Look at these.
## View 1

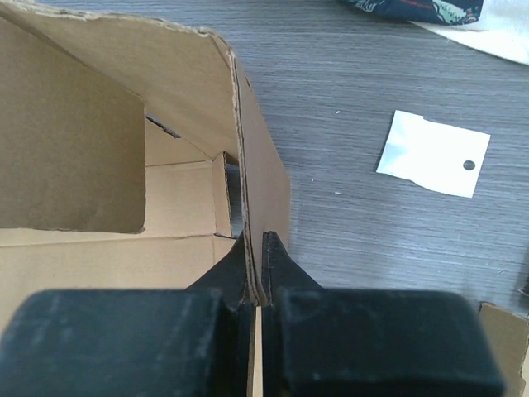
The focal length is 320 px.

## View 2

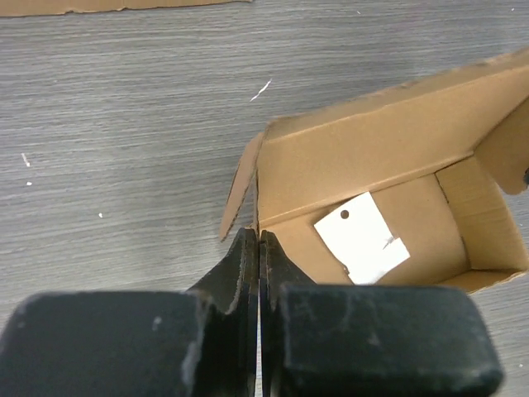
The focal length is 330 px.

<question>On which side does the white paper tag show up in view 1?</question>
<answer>Right.</answer>
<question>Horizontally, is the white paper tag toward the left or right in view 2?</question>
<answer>Right.</answer>
